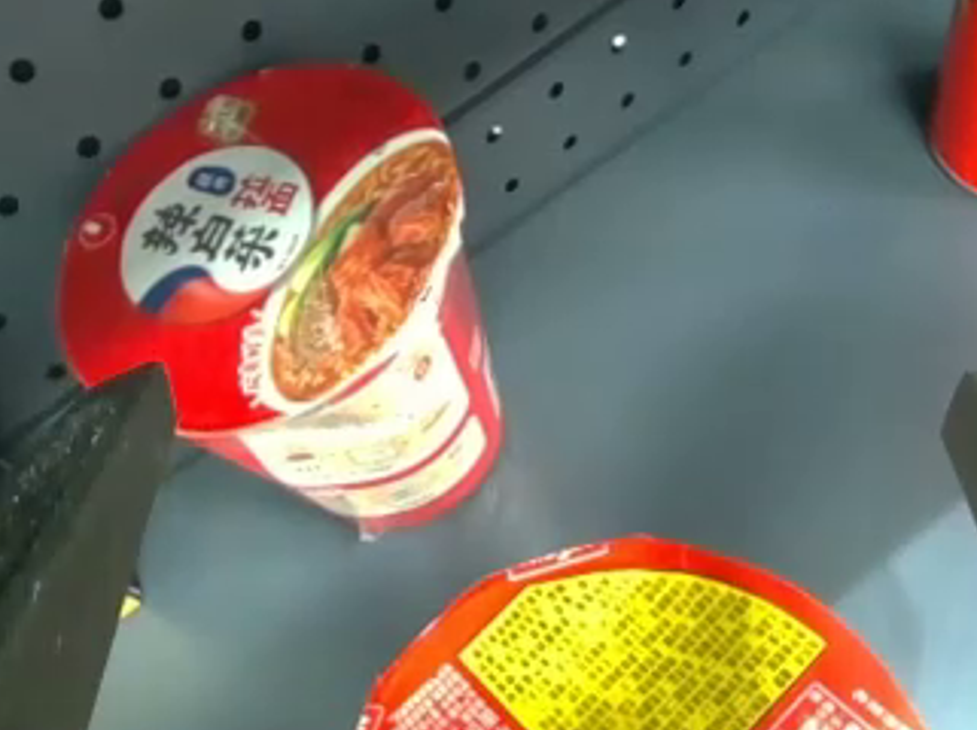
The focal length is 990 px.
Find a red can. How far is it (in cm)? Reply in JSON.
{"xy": [260, 260], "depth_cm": 23.2}
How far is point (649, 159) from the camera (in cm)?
35.0
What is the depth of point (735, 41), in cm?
34.7
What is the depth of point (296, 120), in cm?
24.7
